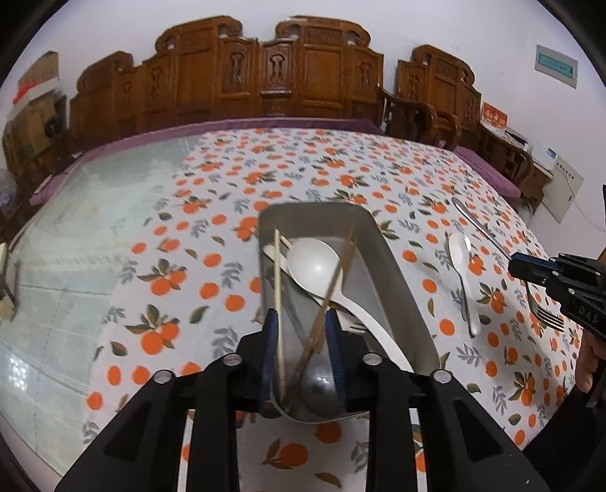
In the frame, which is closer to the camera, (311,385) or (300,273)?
(311,385)

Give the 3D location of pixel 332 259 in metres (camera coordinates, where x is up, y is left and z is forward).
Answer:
(-0.002, -0.031, 0.235)

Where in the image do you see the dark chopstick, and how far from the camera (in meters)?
[333, 280], 0.224 meters

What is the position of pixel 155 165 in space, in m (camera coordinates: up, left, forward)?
(0.216, 0.344, 0.437)

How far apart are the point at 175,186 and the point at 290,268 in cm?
29.6

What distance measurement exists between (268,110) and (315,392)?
4.217 feet

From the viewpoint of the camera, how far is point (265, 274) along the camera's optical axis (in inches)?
9.72

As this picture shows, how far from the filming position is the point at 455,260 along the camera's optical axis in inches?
10.84

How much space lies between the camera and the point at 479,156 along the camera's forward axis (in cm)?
109.5

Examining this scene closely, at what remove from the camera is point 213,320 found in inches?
8.17

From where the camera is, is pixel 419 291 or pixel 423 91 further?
pixel 423 91

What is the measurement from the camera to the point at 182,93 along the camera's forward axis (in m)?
0.930

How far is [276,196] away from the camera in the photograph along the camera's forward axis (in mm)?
351

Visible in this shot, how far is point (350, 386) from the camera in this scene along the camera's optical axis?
2.74 inches

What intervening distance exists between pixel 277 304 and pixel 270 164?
1.024 ft

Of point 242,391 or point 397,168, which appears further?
point 397,168

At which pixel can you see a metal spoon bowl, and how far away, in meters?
(318,386), 0.162 meters

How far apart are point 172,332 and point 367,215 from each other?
0.238 m

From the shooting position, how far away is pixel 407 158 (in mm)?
531
